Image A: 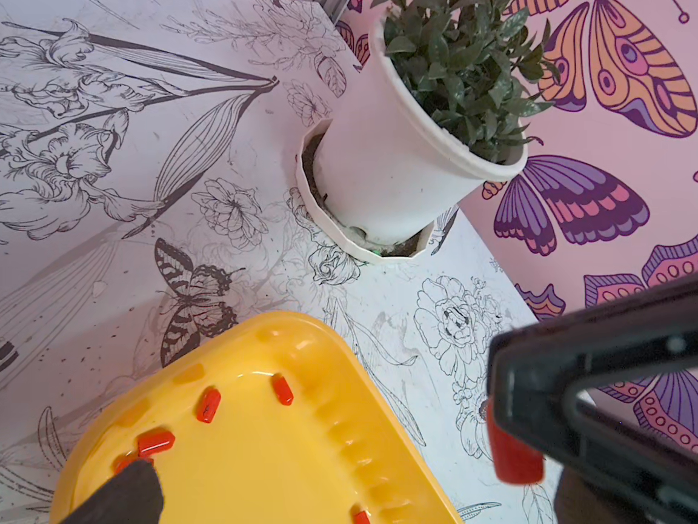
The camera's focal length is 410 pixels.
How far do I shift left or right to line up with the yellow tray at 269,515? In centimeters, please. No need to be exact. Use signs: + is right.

-6

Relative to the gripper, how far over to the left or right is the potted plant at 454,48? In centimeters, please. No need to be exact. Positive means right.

+7

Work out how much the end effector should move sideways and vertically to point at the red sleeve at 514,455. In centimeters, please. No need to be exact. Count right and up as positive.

[+3, +1]

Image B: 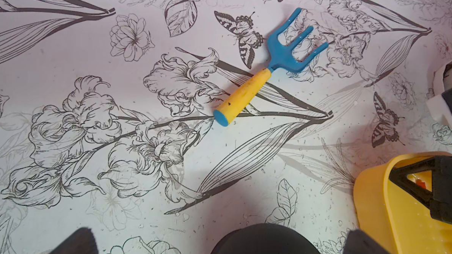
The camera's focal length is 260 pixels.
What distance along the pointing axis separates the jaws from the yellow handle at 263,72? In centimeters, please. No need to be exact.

27

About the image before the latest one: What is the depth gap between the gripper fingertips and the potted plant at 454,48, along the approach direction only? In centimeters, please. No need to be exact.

27

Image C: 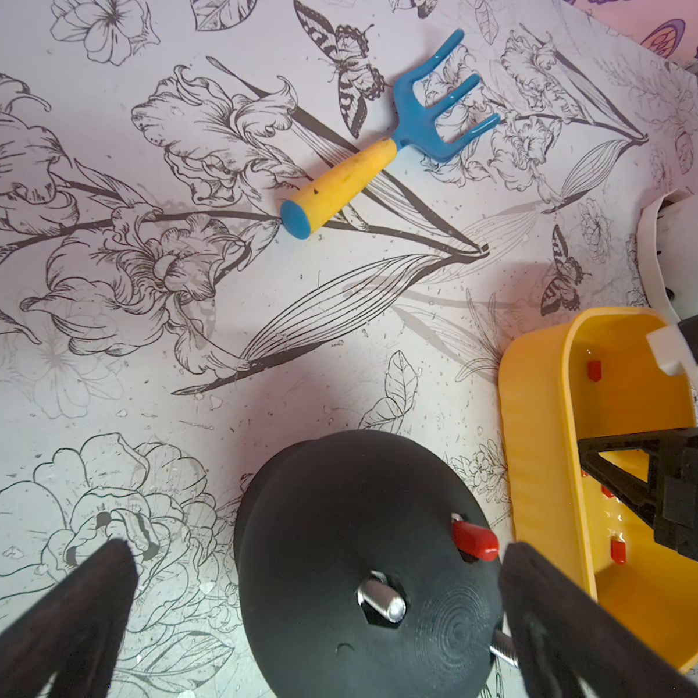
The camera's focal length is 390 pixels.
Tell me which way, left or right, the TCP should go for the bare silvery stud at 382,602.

right

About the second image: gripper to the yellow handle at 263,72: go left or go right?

right

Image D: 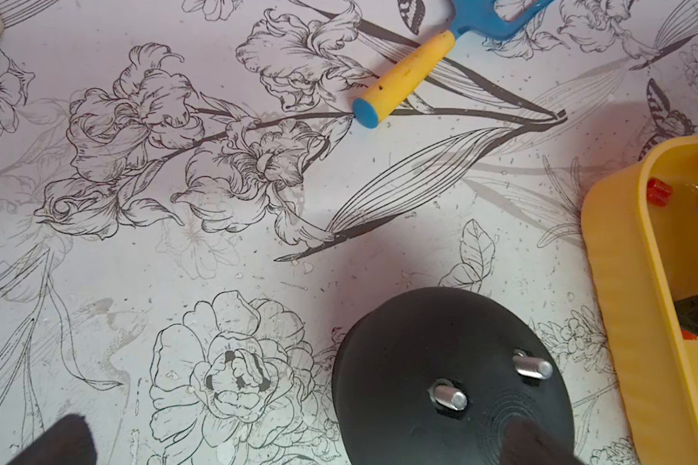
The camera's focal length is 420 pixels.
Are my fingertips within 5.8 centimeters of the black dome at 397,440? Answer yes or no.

no

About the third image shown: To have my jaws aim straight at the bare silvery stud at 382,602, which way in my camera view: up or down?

down

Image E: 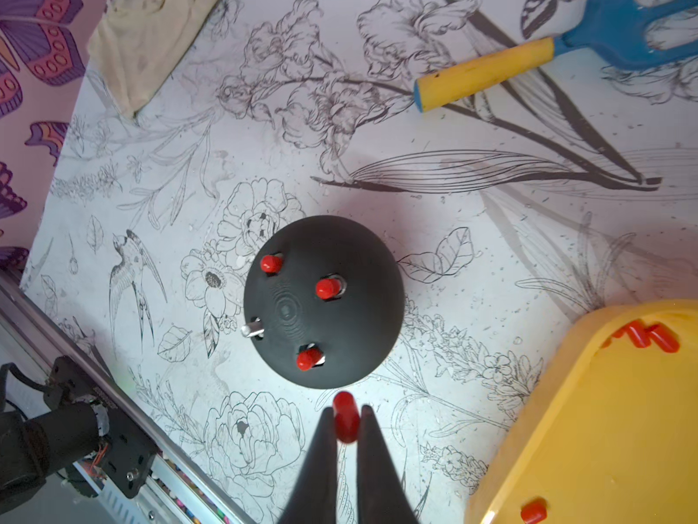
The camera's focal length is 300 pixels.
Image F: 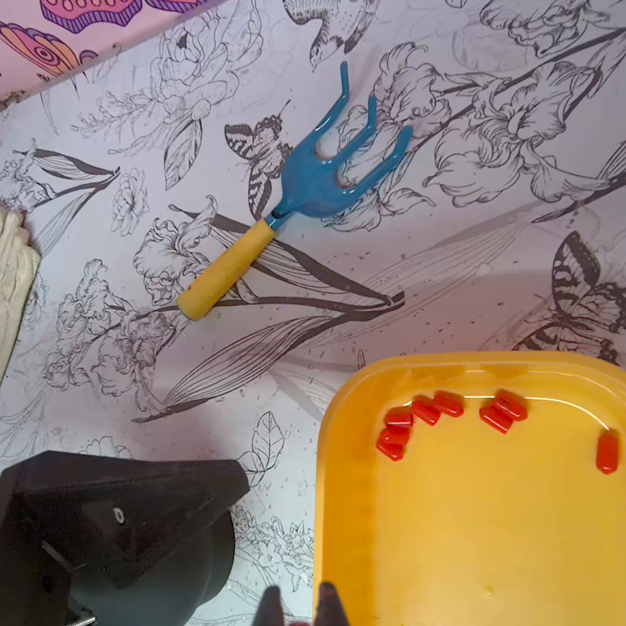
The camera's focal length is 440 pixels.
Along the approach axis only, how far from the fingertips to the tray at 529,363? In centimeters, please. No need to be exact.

12

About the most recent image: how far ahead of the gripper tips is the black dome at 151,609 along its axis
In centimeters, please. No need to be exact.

12

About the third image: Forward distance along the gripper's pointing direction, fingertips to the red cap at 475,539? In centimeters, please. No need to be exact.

3

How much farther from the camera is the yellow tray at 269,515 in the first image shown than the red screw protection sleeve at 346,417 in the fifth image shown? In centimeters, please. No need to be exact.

16

